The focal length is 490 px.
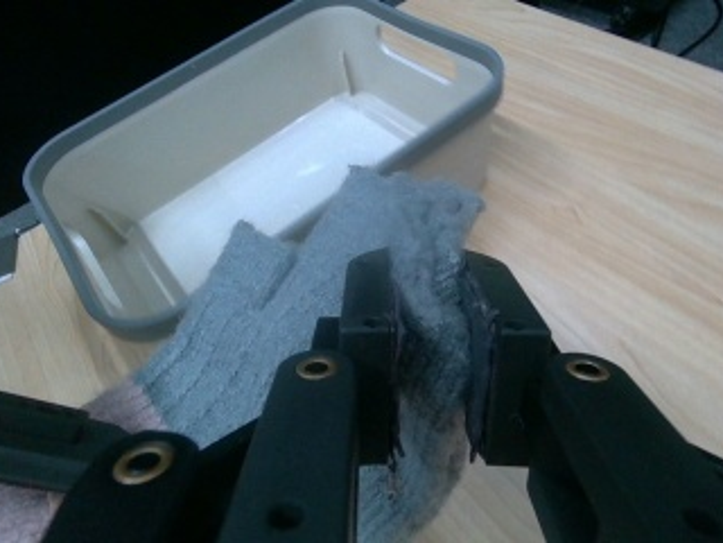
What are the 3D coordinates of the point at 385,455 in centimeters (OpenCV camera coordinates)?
(0.4, 2.9, 7.8)

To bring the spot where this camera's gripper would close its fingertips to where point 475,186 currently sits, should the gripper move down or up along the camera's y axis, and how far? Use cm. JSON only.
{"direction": "up", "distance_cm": 6.7}

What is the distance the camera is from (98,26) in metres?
1.12

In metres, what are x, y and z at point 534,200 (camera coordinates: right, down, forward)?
(0.119, -0.049, 0.333)

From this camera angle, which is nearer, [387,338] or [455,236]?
[387,338]

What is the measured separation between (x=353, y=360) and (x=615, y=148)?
343 mm

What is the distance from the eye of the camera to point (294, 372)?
0.07m

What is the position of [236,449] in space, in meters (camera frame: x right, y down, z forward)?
(-0.016, 0.023, 0.064)

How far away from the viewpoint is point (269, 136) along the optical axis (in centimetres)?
41.9

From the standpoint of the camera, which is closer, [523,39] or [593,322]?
[593,322]

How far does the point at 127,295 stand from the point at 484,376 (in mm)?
267

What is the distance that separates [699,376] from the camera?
0.807ft

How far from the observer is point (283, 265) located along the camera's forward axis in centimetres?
15.3

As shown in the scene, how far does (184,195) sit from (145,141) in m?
0.05

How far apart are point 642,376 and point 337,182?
24.0 centimetres

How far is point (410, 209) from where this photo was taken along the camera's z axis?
102mm

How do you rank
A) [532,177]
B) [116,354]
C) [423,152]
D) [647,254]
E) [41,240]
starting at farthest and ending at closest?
[41,240] > [532,177] > [116,354] > [647,254] > [423,152]

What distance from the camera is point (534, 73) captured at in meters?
0.41

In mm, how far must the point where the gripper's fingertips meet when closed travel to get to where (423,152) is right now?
171

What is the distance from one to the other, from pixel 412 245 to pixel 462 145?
20.8cm

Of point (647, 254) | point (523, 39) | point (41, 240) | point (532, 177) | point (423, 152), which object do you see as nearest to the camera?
point (423, 152)

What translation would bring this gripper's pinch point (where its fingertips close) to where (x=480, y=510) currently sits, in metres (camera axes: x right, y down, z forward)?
(0.045, 0.105, 0.119)

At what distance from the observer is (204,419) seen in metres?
0.14

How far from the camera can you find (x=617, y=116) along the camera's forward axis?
36.3cm

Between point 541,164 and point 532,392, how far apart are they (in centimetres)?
31.1

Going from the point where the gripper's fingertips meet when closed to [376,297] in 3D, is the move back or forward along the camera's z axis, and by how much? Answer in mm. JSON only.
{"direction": "back", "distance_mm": 30}

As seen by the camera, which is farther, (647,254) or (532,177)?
(532,177)
